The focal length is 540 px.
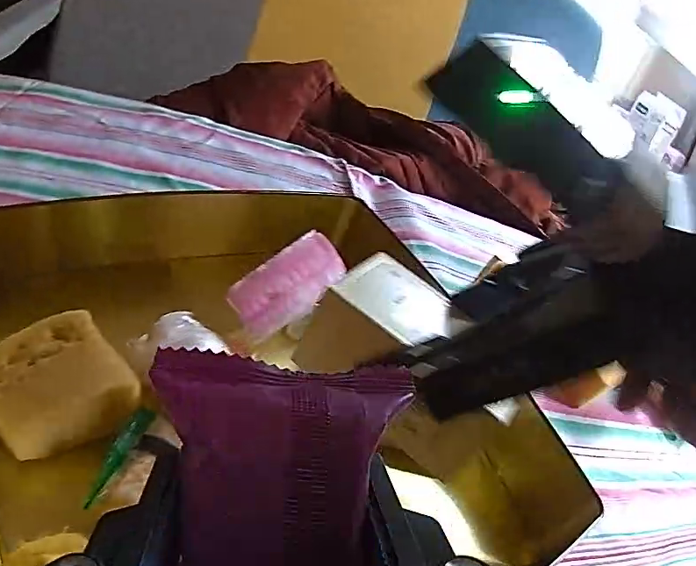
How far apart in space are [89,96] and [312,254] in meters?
0.355

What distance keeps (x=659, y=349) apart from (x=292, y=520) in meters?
0.113

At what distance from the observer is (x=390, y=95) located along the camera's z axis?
1029 millimetres

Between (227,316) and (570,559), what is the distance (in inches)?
10.28

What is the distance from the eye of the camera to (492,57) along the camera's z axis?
0.460 ft

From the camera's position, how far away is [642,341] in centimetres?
13.8

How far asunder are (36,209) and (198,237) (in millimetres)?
110

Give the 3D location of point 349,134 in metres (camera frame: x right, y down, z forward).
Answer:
(0.006, -0.194, 0.692)

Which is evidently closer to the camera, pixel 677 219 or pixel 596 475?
pixel 677 219

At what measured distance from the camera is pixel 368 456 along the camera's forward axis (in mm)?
100

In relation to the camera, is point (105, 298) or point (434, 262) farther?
point (434, 262)

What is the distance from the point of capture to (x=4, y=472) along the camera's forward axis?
7.39 inches

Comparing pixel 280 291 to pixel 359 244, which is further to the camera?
pixel 359 244

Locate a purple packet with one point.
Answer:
(279, 491)

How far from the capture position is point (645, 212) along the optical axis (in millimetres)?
132

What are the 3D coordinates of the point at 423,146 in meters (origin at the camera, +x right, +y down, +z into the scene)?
(0.102, -0.179, 0.693)

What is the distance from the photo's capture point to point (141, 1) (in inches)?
33.42

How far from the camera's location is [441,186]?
0.683 metres
